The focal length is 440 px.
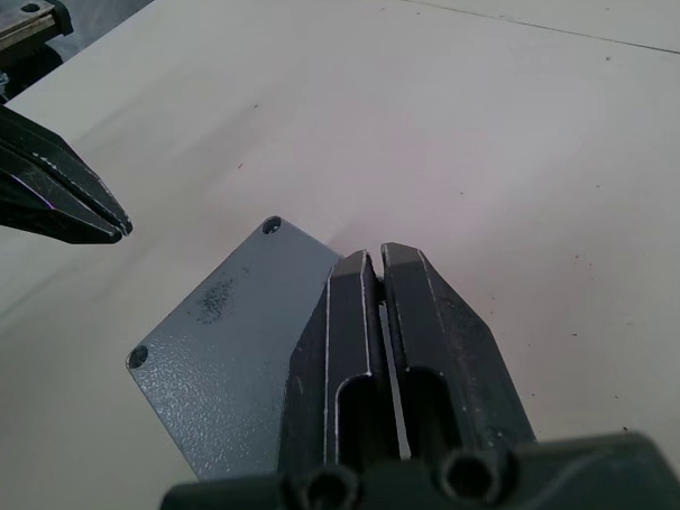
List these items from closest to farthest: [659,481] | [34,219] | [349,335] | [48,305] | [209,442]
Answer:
[659,481] < [349,335] < [209,442] < [34,219] < [48,305]

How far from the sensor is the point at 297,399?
0.064 metres

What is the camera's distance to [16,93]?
44.0 centimetres

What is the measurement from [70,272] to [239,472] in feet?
0.660

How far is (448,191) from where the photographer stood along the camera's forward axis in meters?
0.210

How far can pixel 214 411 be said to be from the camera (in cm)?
11.1

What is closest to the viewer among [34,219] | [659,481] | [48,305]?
[659,481]

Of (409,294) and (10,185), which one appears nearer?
(409,294)

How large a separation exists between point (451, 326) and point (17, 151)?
14.9 centimetres

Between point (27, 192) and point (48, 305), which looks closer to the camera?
point (27, 192)

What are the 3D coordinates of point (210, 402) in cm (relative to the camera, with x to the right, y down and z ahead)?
(-3.3, 3.8, 11.3)

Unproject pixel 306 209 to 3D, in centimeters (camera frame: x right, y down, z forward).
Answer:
(-1.7, -2.4, 22.6)

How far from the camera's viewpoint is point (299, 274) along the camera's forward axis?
0.133m

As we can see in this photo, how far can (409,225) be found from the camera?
0.658ft

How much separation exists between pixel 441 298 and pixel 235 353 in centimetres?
6.9

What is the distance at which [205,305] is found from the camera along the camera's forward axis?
133 mm

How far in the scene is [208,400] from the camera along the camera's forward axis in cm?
11.4

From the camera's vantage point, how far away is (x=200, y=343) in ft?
0.412

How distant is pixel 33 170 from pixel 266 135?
159 millimetres

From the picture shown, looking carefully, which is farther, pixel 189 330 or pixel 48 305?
pixel 48 305

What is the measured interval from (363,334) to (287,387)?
1.4cm

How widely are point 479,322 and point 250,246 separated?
9.2 cm

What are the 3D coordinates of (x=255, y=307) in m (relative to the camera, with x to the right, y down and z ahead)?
(-0.024, 0.015, 0.128)
